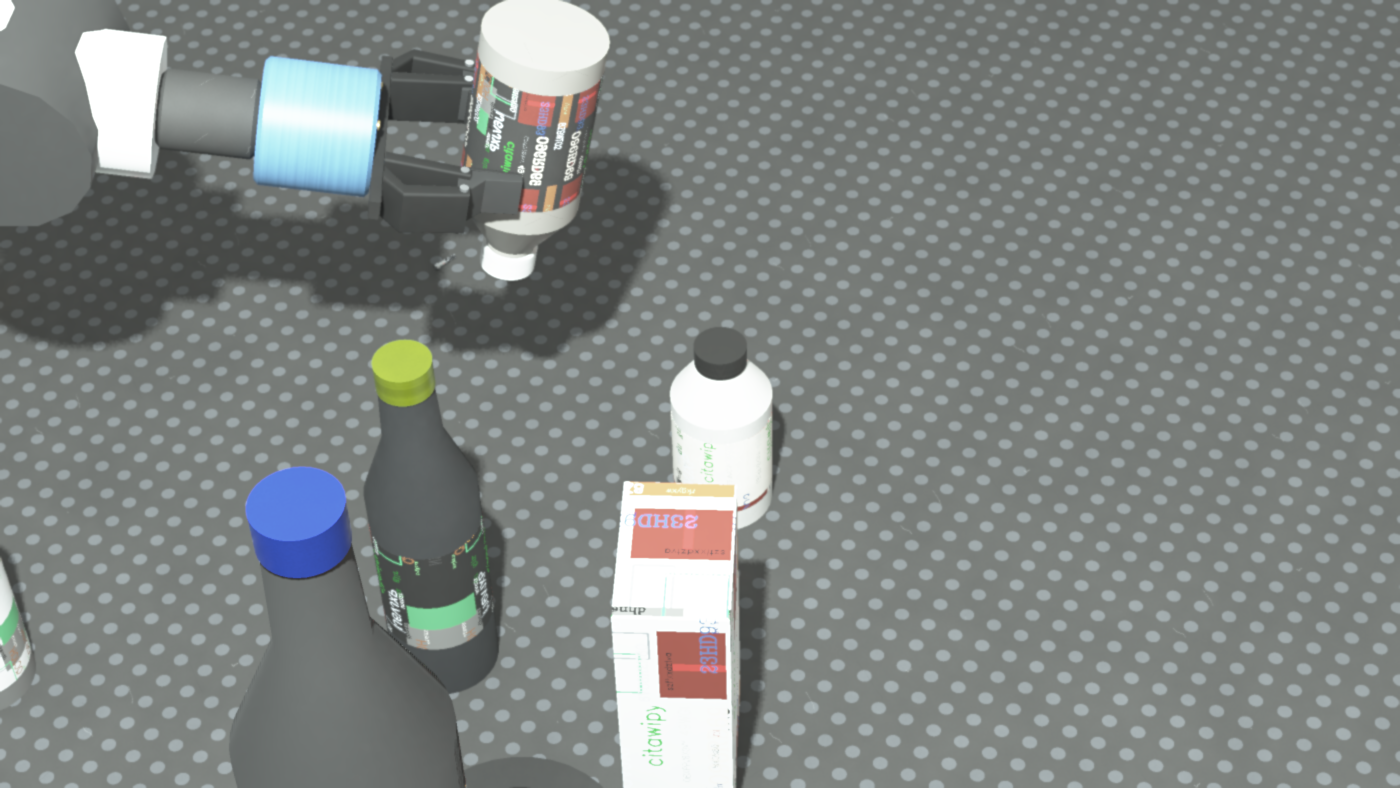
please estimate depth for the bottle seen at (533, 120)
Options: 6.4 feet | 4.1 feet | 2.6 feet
4.1 feet
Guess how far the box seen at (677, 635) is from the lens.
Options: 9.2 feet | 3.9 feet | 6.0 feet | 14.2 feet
3.9 feet
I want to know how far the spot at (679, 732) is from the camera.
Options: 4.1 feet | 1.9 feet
4.1 feet
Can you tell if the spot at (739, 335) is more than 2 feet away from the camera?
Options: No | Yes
Yes
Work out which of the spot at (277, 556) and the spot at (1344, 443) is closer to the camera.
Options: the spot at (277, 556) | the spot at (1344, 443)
the spot at (277, 556)
